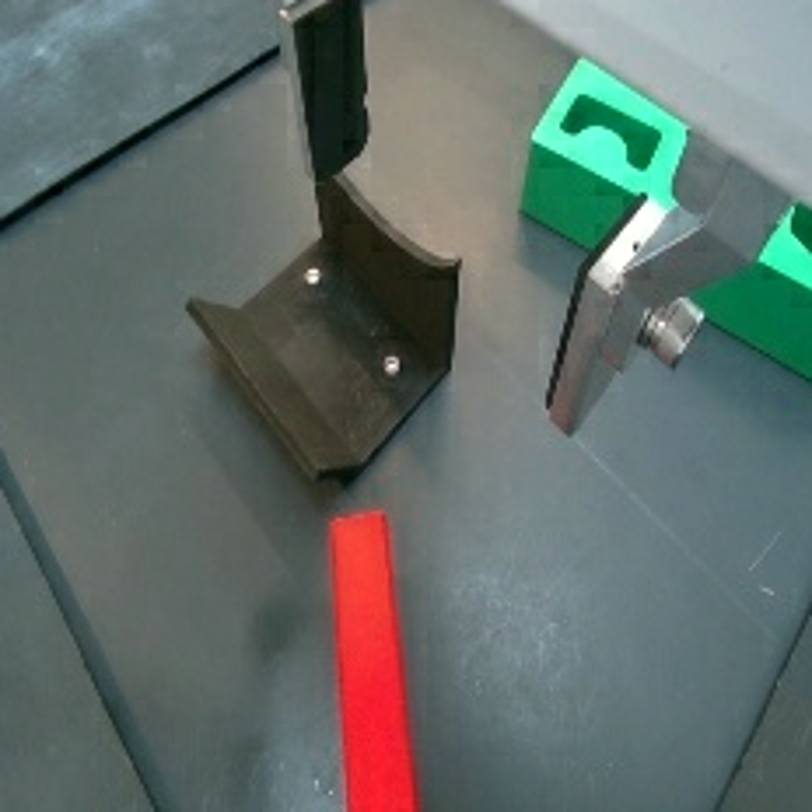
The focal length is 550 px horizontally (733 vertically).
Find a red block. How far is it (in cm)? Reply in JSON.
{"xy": [376, 663], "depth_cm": 20.9}
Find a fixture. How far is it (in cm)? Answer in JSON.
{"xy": [337, 341], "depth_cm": 34.4}
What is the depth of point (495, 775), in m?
0.25
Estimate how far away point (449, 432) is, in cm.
32.5
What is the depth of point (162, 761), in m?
0.25
